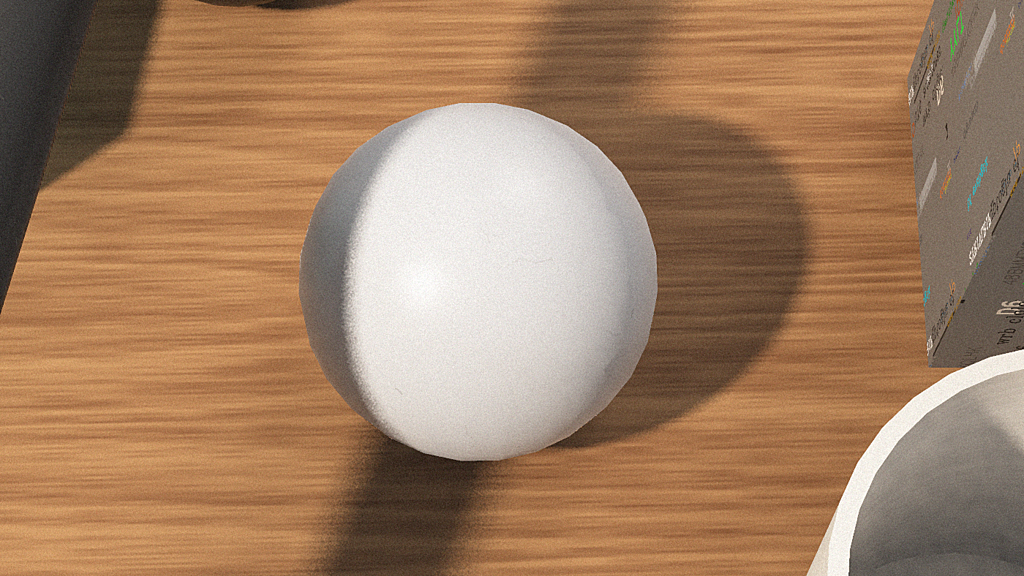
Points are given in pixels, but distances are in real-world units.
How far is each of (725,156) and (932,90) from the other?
0.046 metres

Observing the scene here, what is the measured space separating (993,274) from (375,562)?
129 mm

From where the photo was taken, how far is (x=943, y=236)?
0.421 meters

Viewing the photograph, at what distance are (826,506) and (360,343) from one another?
10.3 centimetres

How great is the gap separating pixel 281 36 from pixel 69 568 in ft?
0.403

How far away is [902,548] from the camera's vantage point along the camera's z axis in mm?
407

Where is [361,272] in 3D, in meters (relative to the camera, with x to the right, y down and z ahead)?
(-0.026, -0.003, 0.379)

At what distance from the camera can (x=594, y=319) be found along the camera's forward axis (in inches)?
15.00

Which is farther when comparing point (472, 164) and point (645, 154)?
point (645, 154)

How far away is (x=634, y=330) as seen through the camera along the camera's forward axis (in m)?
0.391

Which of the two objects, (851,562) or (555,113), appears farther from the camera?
(555,113)

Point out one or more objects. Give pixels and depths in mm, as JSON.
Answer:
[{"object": "ball", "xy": [477, 281], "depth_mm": 373}]

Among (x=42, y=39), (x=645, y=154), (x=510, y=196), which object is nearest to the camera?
(x=42, y=39)

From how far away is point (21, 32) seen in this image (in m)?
0.313

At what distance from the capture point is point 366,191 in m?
0.384

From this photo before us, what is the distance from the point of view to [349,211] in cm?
38.4

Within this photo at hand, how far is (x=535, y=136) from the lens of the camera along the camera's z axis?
0.388 metres

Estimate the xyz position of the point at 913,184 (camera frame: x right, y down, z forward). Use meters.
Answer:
(0.083, -0.021, 0.452)
